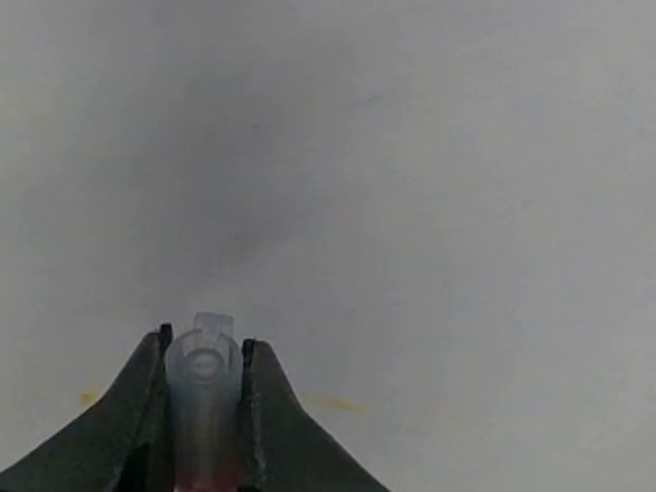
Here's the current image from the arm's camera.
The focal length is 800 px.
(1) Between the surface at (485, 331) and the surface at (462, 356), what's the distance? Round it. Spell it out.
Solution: one centimetre
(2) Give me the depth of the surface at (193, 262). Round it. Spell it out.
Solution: twenty centimetres
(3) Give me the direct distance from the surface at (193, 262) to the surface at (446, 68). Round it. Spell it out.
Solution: eight centimetres
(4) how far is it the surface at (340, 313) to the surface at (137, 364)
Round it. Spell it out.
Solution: ten centimetres
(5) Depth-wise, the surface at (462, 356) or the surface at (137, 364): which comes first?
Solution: the surface at (137, 364)
